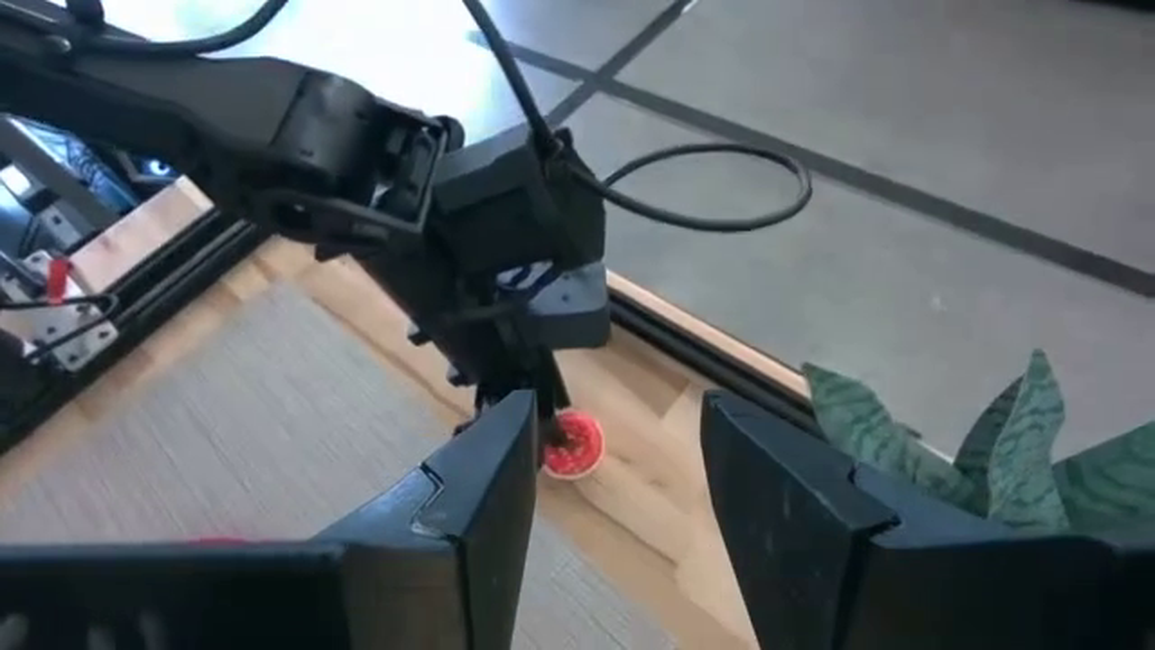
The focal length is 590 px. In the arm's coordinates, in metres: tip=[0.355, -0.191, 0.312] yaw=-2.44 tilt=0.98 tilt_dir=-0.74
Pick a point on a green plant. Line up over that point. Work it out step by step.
Green plant: at (1089, 493)
Spot straight below the gripper: (693, 641)
Offset right in the image ≈ 0.166 m
Offset up in the image ≈ 0.031 m
Image right, in the arm's axes = (cos(yaw), sin(yaw)) = (cos(-2.44), sin(-2.44)) = (-0.764, -0.645)
Image up, in the arm's axes = (-sin(yaw), cos(yaw)) = (0.645, -0.764)
Move = offset right × image right + offset up × image up = 0.166 × (-0.764, -0.645) + 0.031 × (0.645, -0.764) = (-0.107, -0.131) m
Goal = tip + move = (0.355, -0.191) + (-0.107, -0.131) = (0.248, -0.322) m
Distance to move = √((-0.107)² + (-0.131)²) = 0.169 m
Lined up to begin with (within 0.02 m)? 0.169 ≥ 0.02, so no
